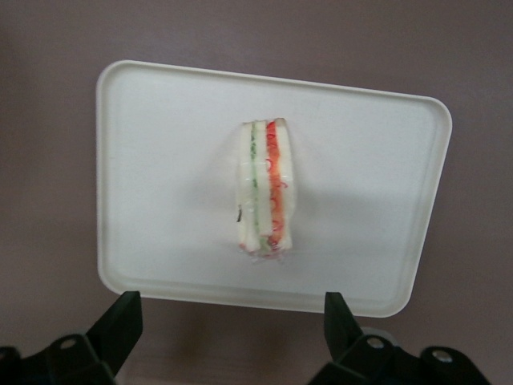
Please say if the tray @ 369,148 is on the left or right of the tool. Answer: right
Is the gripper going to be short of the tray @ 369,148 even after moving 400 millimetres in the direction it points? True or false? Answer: false
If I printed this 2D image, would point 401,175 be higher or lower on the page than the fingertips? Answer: higher
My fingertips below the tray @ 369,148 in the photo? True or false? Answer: true
